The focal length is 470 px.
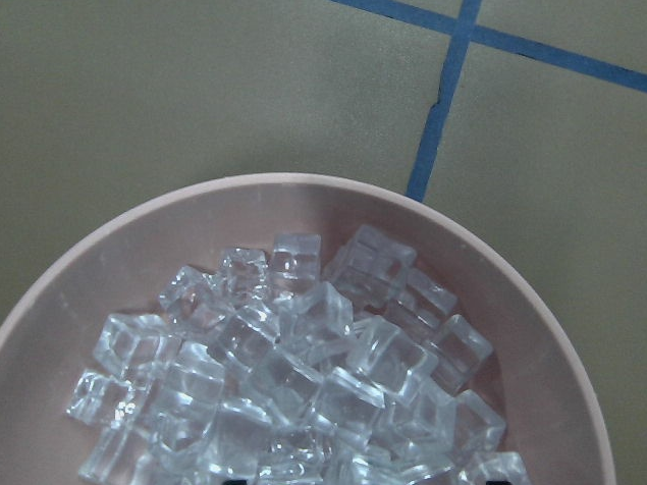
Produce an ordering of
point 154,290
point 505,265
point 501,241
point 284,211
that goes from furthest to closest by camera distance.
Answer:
1. point 501,241
2. point 154,290
3. point 284,211
4. point 505,265

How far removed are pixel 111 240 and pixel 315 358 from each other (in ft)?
0.28

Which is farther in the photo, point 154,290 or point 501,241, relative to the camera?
point 501,241

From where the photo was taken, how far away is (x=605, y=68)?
25.5 cm

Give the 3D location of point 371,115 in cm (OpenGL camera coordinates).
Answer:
(2.6, 6.8, -25.2)

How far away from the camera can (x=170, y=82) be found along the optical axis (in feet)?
0.83

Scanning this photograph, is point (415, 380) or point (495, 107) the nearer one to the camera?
point (415, 380)

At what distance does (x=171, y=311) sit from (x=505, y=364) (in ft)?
0.44

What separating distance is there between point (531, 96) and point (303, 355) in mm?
186

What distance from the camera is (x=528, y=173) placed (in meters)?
0.25

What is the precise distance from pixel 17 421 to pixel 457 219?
20.9cm

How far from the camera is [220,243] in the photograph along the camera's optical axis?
188mm

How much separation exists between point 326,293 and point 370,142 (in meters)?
0.10

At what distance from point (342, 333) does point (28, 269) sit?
174 mm

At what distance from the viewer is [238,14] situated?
25.8cm

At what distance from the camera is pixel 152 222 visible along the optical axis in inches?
6.10

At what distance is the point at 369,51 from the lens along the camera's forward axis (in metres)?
0.26

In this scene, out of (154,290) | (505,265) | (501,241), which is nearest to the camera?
(505,265)

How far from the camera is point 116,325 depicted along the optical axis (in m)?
0.19

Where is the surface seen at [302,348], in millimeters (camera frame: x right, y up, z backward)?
(-8, -41, -184)

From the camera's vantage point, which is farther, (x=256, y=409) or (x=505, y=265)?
(x=256, y=409)

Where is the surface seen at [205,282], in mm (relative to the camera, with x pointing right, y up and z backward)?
(-50, -17, -198)

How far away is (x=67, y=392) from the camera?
0.18 metres
